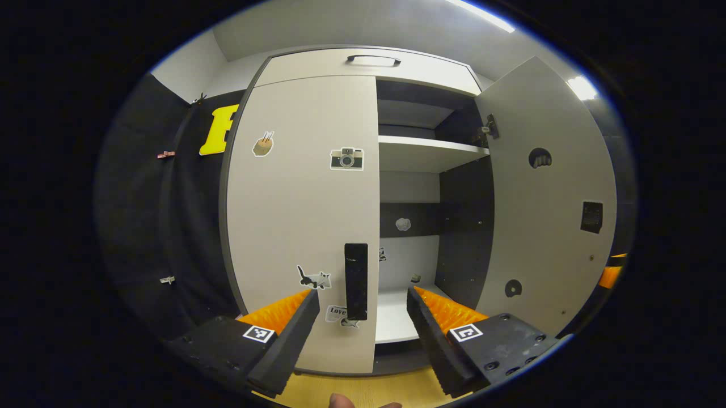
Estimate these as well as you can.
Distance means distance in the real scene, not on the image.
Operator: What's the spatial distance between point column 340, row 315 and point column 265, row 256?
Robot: 17.2 cm
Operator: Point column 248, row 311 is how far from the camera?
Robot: 25.0 cm
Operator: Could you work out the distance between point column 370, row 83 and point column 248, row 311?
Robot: 56.0 cm
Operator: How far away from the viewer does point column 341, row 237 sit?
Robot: 25.9 cm
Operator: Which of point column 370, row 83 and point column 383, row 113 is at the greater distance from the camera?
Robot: point column 383, row 113
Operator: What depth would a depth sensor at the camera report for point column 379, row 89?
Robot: 32.3 cm
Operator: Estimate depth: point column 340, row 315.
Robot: 26.2 cm
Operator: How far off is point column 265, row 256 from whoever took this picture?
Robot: 25.3 cm
